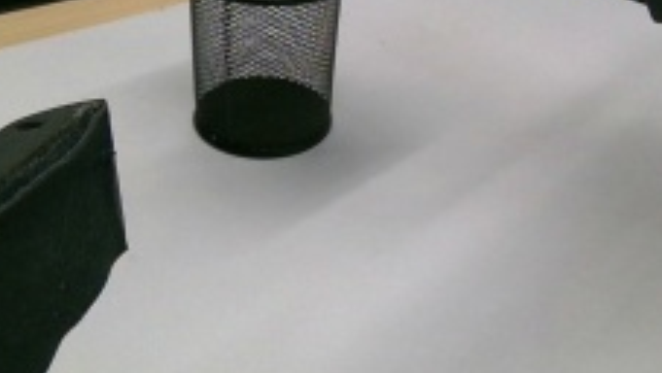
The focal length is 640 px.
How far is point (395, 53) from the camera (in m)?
0.490
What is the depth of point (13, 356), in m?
0.070
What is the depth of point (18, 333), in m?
0.071
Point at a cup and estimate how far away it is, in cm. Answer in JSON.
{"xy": [278, 94], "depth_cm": 34.2}
